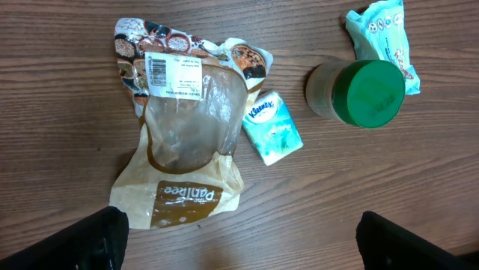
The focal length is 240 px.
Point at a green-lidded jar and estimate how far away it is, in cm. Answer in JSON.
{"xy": [362, 94], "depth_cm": 22.9}
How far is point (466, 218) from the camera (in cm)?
43.5
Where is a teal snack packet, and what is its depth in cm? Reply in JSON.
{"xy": [382, 34], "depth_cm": 28.1}
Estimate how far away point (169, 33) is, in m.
0.209
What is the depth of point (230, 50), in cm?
23.6
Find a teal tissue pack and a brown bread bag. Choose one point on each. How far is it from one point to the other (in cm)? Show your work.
Teal tissue pack: pixel (273, 136), depth ~ 27.8 cm
Brown bread bag: pixel (187, 135), depth ~ 25.5 cm
Gap in the image plane ~ 9.3 cm
Depth gap = 27.8 - 25.5 = 2.3 cm
Straight-line distance = sqrt(gap in the image plane**2 + depth gap**2) = sqrt(9.3**2 + 2.3**2) = 9.6 cm
